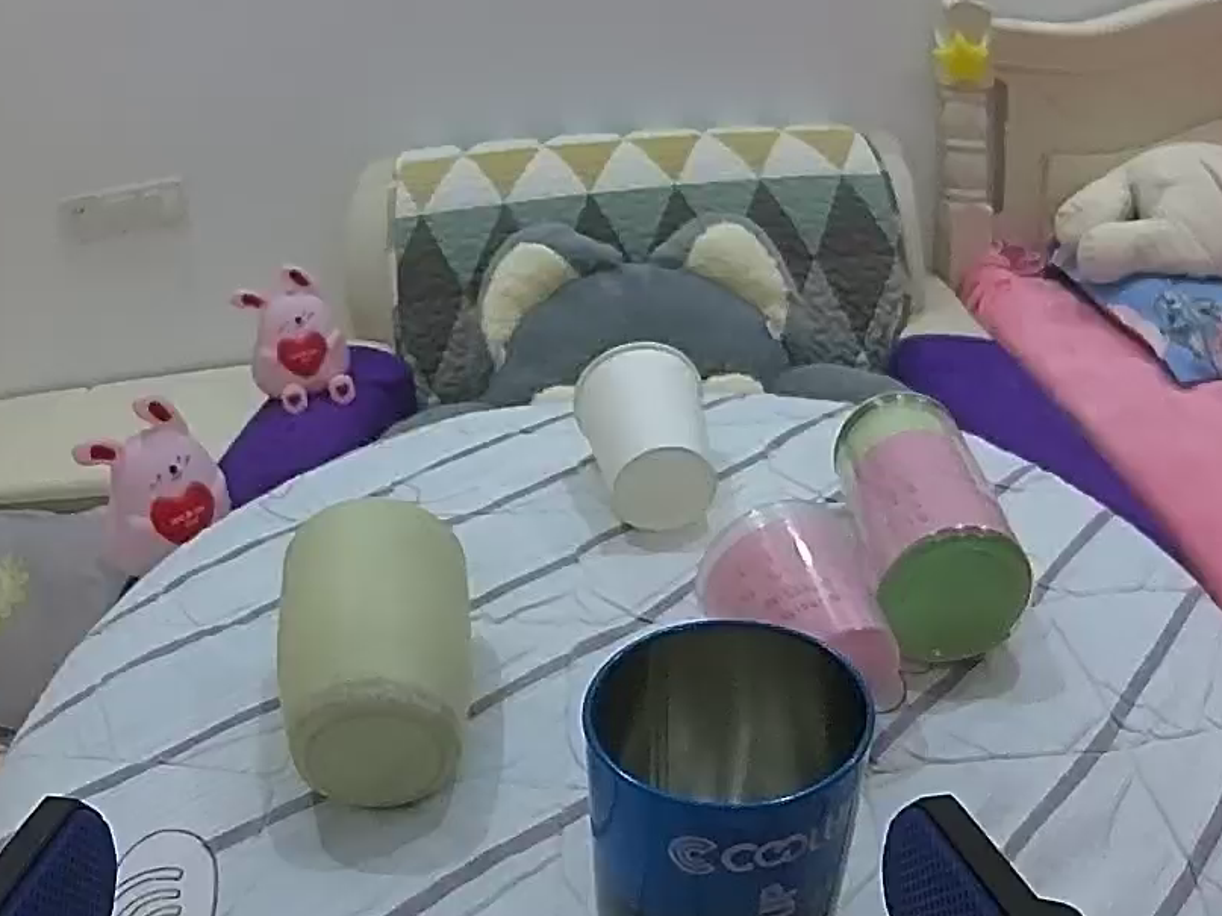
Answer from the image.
- If an ultrasonic sensor beside the lens pinged both, which echo would return last: the blue cup near (x=727, y=739) or the white paper cup near (x=635, y=397)?
- the white paper cup
- If the blue cup near (x=727, y=739) and the white paper cup near (x=635, y=397) were lined up directly in front of the lens without changing how far each is from it, which would stay fully visible, the blue cup near (x=727, y=739) or the white paper cup near (x=635, y=397)?
- the blue cup
